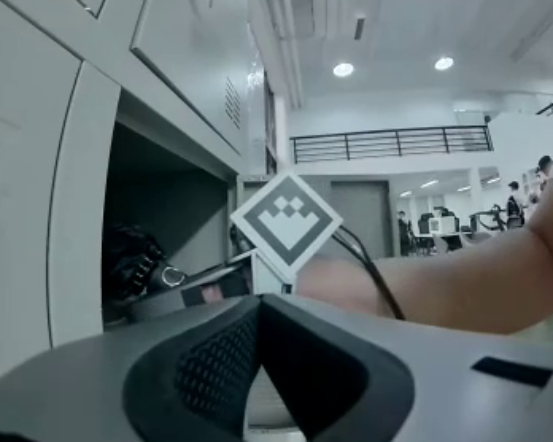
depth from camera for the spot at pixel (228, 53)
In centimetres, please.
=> That's 30.1 centimetres.
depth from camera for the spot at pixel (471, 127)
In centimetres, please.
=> That's 512.3 centimetres.
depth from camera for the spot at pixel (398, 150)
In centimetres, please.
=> That's 553.1 centimetres.
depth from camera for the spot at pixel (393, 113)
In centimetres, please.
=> That's 551.6 centimetres.
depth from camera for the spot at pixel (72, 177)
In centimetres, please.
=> That's 9.0 centimetres.
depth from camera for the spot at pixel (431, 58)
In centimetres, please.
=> That's 434.2 centimetres.
